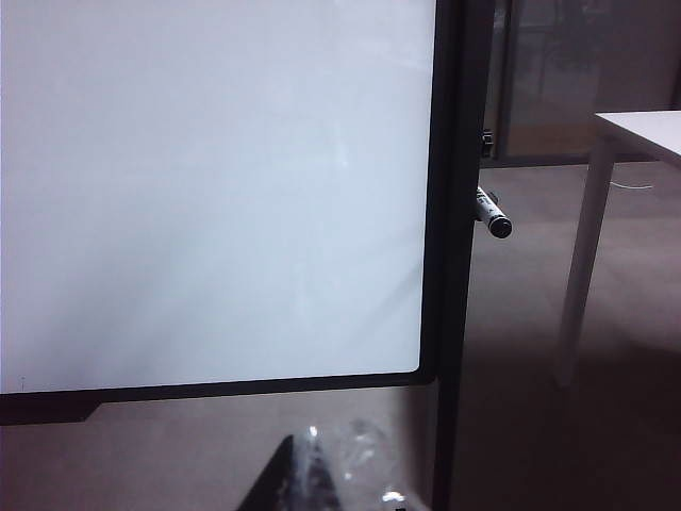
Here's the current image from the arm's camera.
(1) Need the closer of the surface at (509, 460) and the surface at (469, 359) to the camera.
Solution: It's the surface at (509, 460).
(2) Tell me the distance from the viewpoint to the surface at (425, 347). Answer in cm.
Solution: Estimated at 46.0 cm.
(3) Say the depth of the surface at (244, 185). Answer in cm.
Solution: The camera is 38.1 cm from the surface at (244, 185).
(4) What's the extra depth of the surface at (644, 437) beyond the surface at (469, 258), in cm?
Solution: by 80.3 cm
